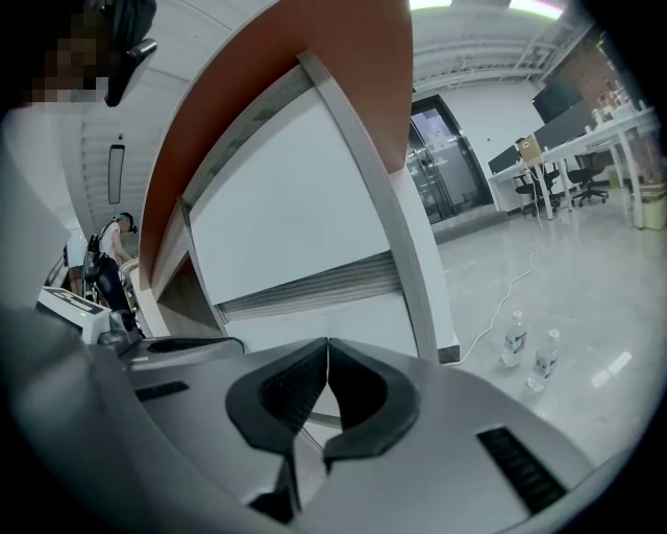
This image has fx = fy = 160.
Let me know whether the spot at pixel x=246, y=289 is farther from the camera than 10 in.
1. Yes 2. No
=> 2
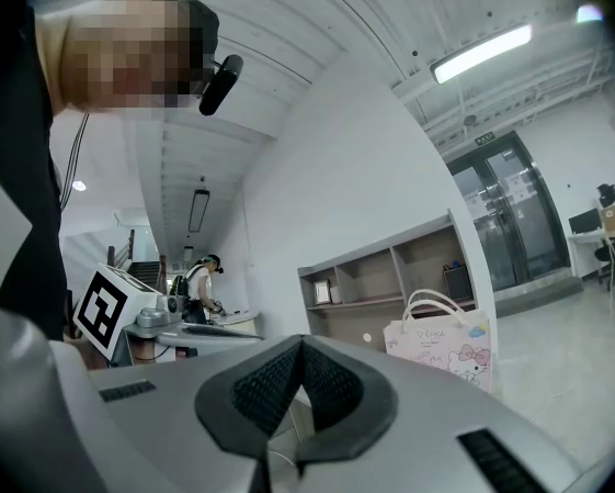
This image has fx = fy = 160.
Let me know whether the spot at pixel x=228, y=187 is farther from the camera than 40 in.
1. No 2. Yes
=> 2
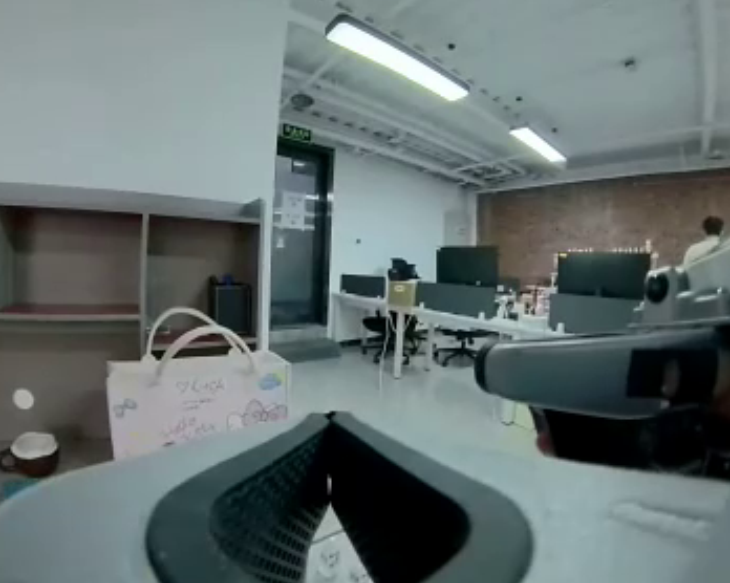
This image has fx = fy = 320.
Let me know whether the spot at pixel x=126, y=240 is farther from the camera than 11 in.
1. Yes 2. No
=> 1
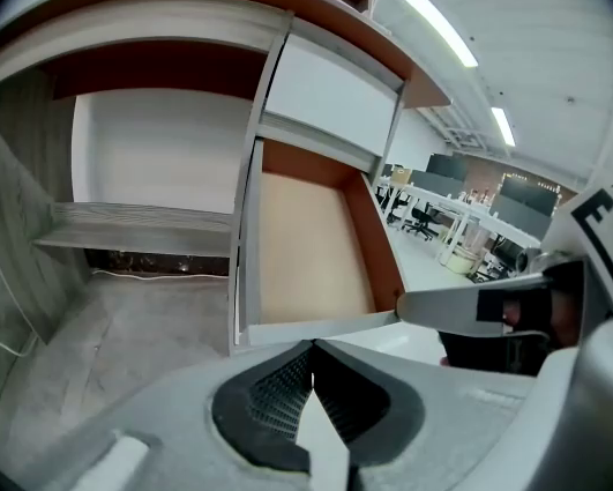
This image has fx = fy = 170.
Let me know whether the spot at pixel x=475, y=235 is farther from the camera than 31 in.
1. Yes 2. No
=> 1
